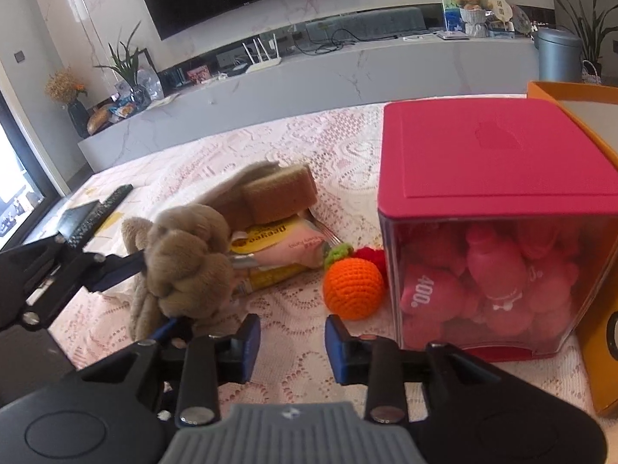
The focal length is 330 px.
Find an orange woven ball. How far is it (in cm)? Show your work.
Pixel: (352, 284)
Edges: (353, 257), (353, 320)
Size in pixels = 320 - 257 = 63 px
Physical size ≈ 4.1 cm
Depth = focal length · physical size / size in pixels = 330 · 4.1 / 63 = 21.5 cm
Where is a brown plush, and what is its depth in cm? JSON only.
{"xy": [186, 280], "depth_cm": 17.7}
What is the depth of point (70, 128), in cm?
201.9
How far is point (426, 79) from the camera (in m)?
1.364
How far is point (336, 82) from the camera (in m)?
1.486
